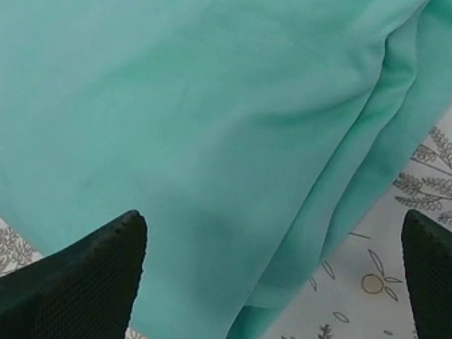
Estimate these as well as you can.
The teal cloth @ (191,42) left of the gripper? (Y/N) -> Y
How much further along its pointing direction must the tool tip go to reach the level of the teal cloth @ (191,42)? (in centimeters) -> Roughly 8.5 centimeters.
